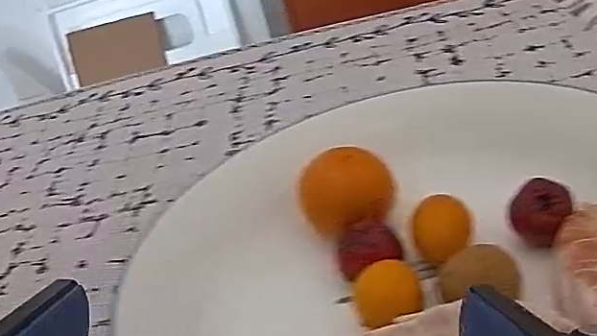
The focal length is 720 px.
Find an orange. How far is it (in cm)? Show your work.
Position in the image: (347, 185)
Opposite edges: (300, 206), (389, 171)
Size in pixels = √((389 - 300)² + (206 - 171)²) = 96 px
Actual size ≈ 3.7 cm
Depth = focal length × actual size / size in pixels = 720 × 3.7 / 96 = 27.8 cm
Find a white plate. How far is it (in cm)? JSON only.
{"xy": [230, 320], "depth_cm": 25.3}
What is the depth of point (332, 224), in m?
0.274
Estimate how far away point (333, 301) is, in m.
0.257
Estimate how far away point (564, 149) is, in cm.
26.4
